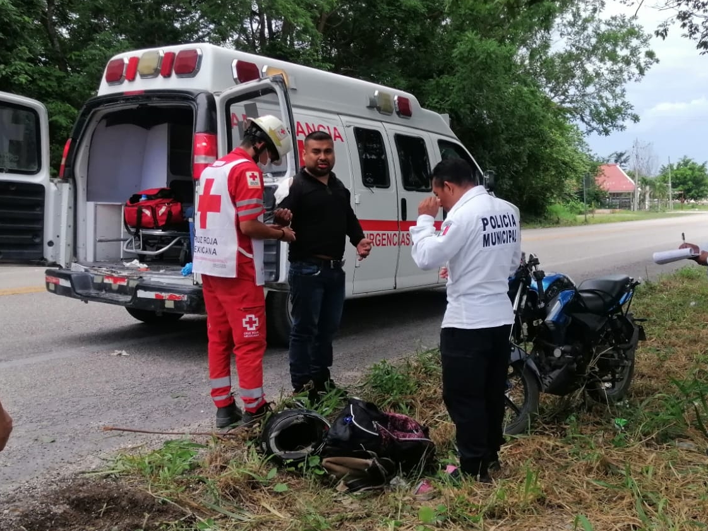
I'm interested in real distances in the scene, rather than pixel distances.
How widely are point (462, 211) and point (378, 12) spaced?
1814 cm

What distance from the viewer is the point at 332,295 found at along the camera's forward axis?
15.8 ft

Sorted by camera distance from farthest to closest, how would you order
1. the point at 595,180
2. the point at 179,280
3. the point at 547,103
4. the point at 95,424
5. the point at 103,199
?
the point at 595,180 → the point at 547,103 → the point at 103,199 → the point at 179,280 → the point at 95,424

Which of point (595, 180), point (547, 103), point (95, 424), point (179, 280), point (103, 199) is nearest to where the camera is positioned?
point (95, 424)

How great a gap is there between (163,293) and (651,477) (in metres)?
4.13

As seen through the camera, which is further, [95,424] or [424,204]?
[95,424]

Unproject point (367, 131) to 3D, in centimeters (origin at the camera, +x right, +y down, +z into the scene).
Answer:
(14, -138, 709)

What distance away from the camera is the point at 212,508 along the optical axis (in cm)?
319

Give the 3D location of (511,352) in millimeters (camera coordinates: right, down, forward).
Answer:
(937, 517, 4053)

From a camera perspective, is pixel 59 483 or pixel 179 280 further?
pixel 179 280

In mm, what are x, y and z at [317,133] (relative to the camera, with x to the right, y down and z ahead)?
(-242, -883, 4619)

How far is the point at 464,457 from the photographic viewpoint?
11.3 feet

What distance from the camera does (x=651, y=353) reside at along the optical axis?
5897 millimetres

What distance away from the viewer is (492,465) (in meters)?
3.51

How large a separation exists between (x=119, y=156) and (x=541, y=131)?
1960 cm

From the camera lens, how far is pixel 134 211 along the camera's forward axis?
7.28 m

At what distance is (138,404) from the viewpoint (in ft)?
16.3

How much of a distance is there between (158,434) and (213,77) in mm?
3109

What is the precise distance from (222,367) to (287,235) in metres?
0.93

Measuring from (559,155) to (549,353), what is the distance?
25.5 m

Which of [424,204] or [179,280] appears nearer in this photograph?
[424,204]

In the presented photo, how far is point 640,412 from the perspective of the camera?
4288 mm

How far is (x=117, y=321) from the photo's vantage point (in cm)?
781
